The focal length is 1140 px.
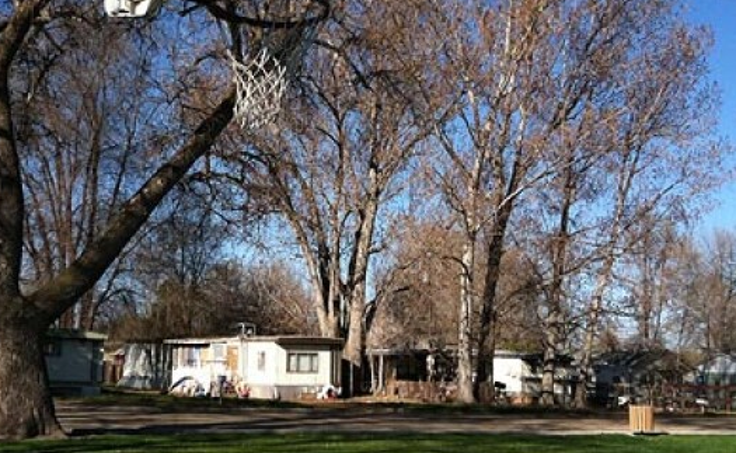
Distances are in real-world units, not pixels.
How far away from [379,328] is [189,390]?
17.2 metres

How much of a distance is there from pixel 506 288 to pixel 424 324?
16981 millimetres

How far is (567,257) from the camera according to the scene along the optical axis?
42.1 m

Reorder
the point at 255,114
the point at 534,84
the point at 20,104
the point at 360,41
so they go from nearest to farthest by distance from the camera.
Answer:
the point at 255,114 < the point at 360,41 < the point at 20,104 < the point at 534,84

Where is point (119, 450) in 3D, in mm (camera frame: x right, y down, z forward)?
(-4003, 3616, 18332)

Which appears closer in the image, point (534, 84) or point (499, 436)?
point (499, 436)

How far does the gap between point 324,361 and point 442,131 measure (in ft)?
45.3

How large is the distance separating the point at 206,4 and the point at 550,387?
48762mm

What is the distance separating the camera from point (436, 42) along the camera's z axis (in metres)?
38.5

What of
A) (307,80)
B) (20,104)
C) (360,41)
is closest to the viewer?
(307,80)

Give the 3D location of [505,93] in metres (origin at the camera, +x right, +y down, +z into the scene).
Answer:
(4.82, -4.69, 40.08)

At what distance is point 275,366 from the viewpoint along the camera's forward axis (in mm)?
49826

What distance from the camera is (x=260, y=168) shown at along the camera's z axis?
37.1 m

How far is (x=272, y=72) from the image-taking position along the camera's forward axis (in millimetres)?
11342

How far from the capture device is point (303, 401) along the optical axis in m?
45.7

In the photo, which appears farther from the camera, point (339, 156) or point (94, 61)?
point (339, 156)

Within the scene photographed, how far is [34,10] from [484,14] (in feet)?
75.0

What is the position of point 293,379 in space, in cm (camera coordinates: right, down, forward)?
(-323, 660, 4946)

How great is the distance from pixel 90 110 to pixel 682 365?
126 ft

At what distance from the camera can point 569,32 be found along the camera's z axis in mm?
41164

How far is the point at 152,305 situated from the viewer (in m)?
67.8

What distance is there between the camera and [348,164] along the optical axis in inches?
1742

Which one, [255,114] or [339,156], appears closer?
[255,114]
